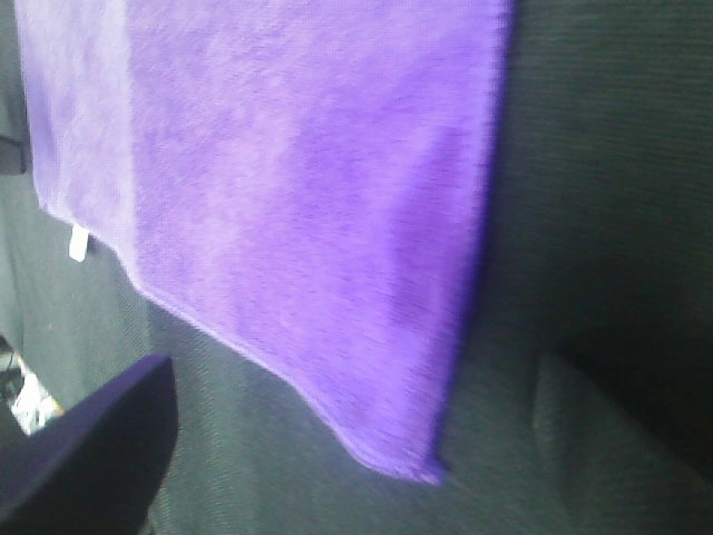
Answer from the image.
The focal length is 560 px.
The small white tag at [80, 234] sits 22.3 centimeters from the gripper's fingertips.
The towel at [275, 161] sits 7.3 centimeters from the gripper's fingertips.
